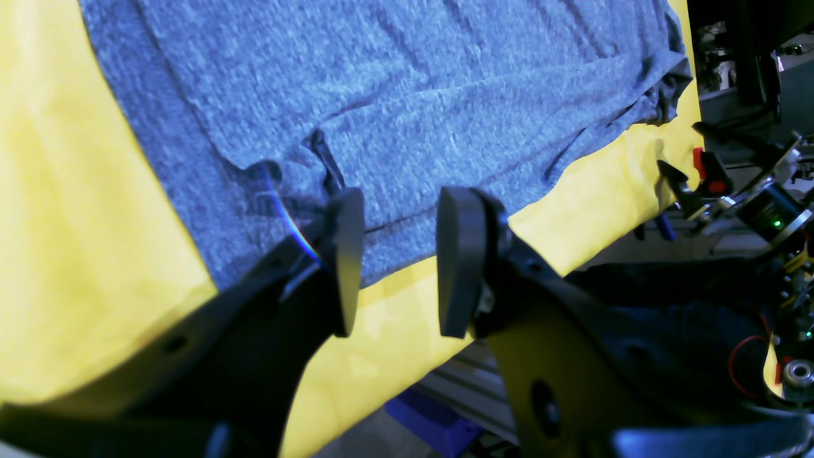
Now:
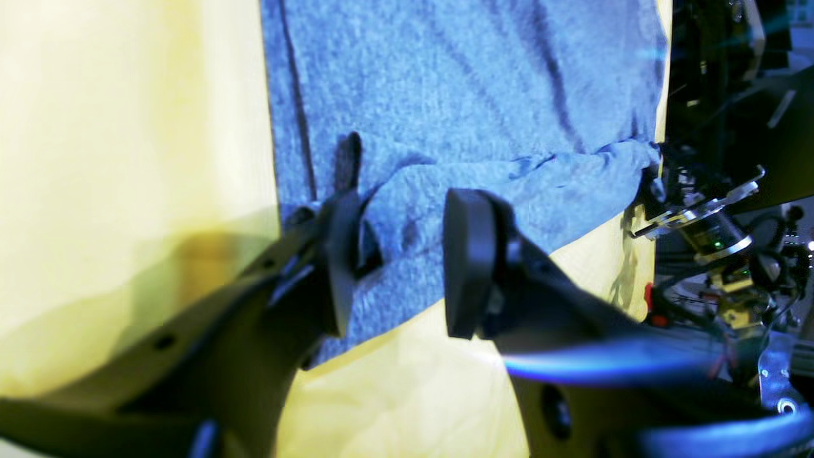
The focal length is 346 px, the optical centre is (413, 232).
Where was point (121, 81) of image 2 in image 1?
out of view
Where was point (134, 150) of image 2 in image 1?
out of view
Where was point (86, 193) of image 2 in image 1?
out of view
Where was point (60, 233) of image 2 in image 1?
out of view
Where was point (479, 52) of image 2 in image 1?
out of view
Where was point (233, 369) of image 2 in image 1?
on the gripper
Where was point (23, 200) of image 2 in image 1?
out of view
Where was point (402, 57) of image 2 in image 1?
out of view
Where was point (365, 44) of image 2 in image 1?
out of view
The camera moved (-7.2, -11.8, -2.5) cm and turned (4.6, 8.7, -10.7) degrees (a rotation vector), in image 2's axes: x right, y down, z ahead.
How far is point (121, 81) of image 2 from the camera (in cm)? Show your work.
Same point in image 1: out of view, so can't triangulate
Estimated depth ≈ 9.4 cm
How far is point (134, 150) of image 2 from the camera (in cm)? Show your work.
Same point in image 1: out of view, so can't triangulate
Estimated depth ≈ 9.7 cm
